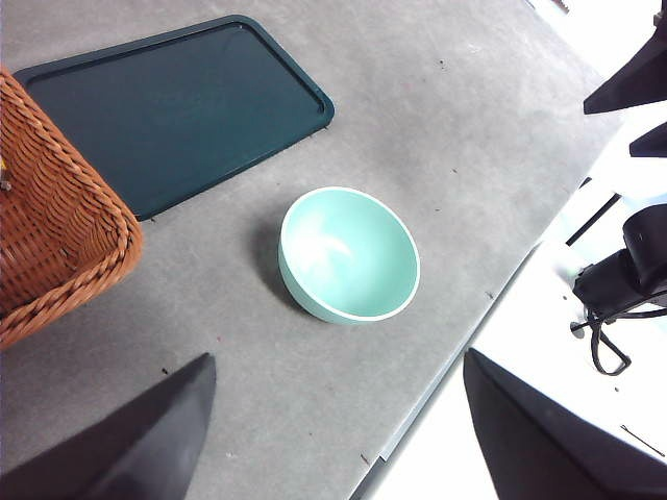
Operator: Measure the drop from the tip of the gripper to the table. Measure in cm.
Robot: 24.0
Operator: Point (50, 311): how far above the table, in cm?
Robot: 6.2
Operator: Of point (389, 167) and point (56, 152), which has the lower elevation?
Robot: point (389, 167)
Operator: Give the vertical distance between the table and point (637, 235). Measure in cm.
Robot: 9.5
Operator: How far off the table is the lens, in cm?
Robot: 35.0
